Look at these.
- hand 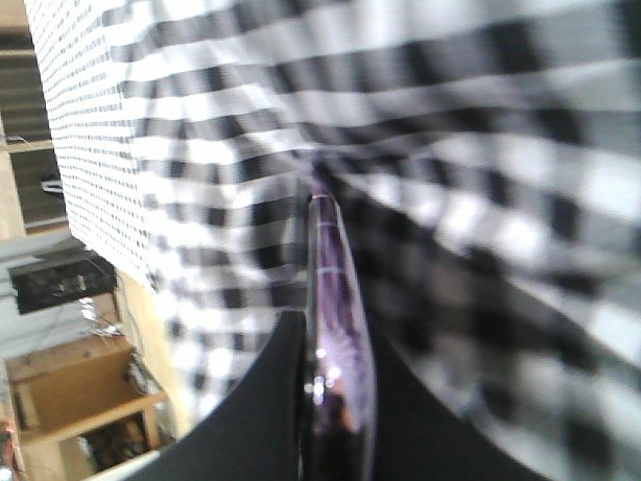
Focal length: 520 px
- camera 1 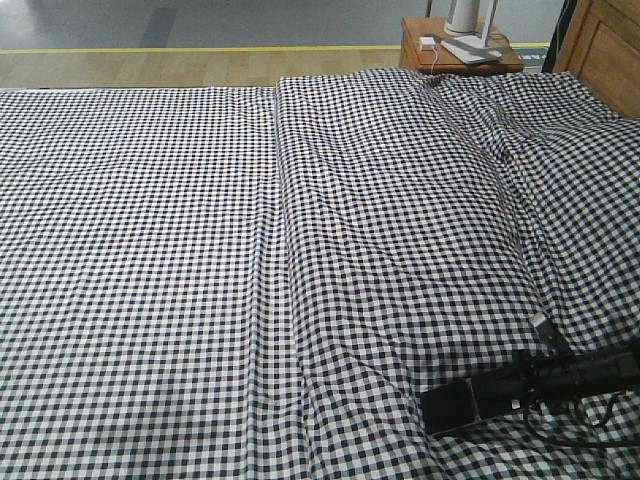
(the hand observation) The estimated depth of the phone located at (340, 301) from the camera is 4 inches.
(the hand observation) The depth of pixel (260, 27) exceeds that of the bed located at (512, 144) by 2 inches.
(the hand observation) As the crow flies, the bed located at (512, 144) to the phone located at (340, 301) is 3 inches.
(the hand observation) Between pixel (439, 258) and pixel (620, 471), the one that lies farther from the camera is pixel (439, 258).
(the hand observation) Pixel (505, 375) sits 7 inches from the camera.
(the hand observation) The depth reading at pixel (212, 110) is 9 inches.
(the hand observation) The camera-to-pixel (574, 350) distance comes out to 6 inches.
